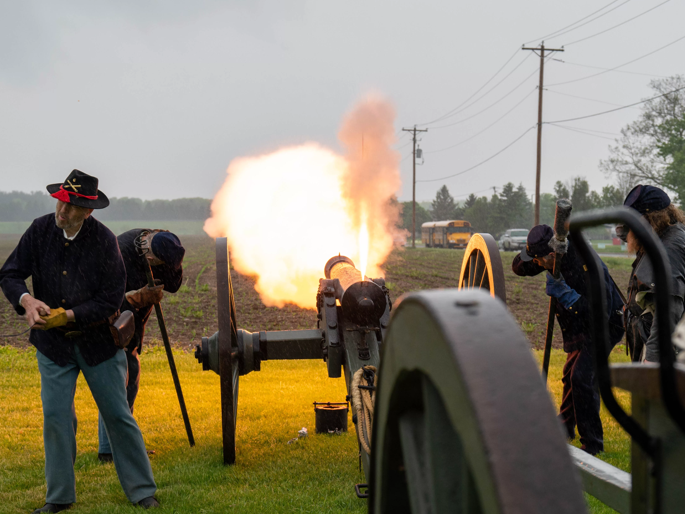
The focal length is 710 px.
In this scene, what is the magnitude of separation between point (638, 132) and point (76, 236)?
57.0 meters

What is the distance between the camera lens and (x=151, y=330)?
14.8m

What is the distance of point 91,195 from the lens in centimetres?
446

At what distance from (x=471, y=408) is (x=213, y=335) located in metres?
4.72

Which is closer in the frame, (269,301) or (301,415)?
(301,415)

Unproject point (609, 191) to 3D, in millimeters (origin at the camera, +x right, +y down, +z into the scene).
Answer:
(23574, -5736, 63175)

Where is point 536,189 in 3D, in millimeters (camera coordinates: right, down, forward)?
(8268, -2848, 30339)

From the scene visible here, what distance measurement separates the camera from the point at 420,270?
30.1m

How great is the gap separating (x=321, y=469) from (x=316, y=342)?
1.02 meters

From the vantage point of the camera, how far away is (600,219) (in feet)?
3.72

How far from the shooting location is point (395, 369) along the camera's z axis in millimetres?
1184

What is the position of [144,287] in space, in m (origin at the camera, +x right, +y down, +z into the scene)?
(-1.53, 0.24, 5.39)

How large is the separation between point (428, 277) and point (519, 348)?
2699cm

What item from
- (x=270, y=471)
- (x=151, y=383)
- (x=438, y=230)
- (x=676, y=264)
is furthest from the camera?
(x=438, y=230)

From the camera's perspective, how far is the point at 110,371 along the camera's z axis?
4471 millimetres

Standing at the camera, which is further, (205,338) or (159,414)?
(159,414)

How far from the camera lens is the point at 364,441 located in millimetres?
3487

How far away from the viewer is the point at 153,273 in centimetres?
563

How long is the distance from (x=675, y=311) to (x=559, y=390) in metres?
3.99

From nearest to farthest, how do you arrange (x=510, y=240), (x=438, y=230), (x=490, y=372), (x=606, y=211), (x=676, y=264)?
(x=490, y=372)
(x=606, y=211)
(x=676, y=264)
(x=510, y=240)
(x=438, y=230)

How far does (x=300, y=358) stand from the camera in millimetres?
5730

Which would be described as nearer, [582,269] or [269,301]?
[582,269]

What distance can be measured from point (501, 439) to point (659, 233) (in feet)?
12.7
